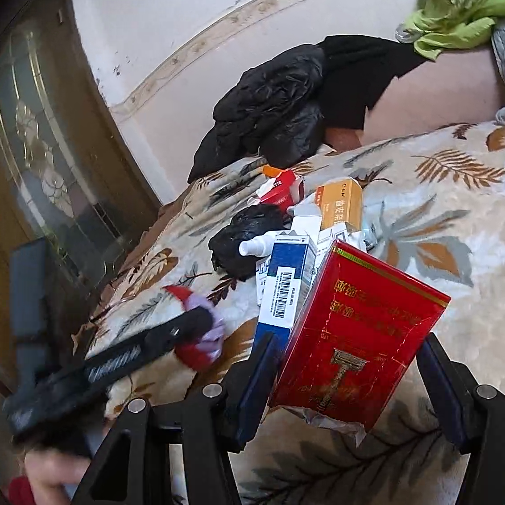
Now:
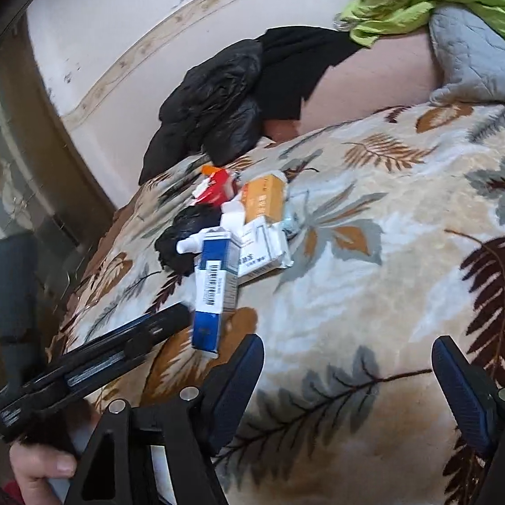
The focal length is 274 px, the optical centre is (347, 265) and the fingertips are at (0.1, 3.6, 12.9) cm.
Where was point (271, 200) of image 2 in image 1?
[351, 207]
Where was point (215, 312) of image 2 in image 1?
[284, 326]
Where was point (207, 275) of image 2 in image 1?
[277, 282]
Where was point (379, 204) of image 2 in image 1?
[463, 221]
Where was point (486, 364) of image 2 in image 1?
out of view
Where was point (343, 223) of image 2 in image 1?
[426, 239]
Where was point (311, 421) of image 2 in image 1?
[396, 459]
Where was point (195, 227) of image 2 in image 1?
[259, 228]
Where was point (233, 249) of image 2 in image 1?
[310, 256]
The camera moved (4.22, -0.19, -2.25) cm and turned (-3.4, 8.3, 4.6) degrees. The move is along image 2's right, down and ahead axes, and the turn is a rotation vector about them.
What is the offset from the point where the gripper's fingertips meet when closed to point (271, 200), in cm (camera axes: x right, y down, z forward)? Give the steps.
Match in image 1: (351, 207)
Lens distortion: too large to triangulate
Estimated depth ≈ 28.4 cm
Right of the camera ≈ -8.2 cm
Down from the camera ≈ -7.0 cm
From the fingertips = (right, down, depth) - fingertips = (-8.2, -7.0, 28.4) - (0.1, 3.6, 12.9) = (-8.3, -10.6, 15.5) cm
Between the fingers? no
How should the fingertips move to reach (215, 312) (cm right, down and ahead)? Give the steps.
Match in image 1: (284, 326)
Lens distortion: too large to triangulate
Estimated depth ≈ 21.8 cm
Right of the camera ≈ -11.6 cm
Down from the camera ≈ 4.2 cm
From the fingertips = (right, down, depth) - fingertips = (-11.6, 4.2, 21.8) - (0.1, 3.6, 12.9) = (-11.7, 0.6, 8.9) cm
Between the fingers? no
